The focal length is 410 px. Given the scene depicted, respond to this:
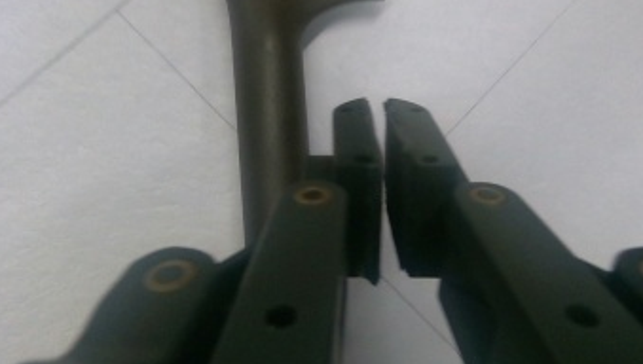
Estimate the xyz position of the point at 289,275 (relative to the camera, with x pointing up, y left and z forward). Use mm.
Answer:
(-14, 5, 61)

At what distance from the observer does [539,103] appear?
0.130m

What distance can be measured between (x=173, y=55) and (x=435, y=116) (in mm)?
79

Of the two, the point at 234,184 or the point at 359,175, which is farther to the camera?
the point at 234,184

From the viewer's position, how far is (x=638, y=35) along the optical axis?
5.29 inches

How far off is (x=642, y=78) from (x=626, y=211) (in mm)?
47

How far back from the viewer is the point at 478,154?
0.128 metres

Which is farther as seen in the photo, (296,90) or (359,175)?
(296,90)

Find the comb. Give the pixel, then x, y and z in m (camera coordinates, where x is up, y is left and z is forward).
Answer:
(272, 90), at (0.025, 0.013, 0.110)

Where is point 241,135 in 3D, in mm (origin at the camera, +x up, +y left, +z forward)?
(13, 21, 114)

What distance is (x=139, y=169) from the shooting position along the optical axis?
118 mm

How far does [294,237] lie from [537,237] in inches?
1.58

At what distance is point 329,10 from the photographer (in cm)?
11.6

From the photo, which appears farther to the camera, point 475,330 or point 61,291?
point 61,291

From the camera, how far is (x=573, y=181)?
0.132 m

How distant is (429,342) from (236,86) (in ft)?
0.313

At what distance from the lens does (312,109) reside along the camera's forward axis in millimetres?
123

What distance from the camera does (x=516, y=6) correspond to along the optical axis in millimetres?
130
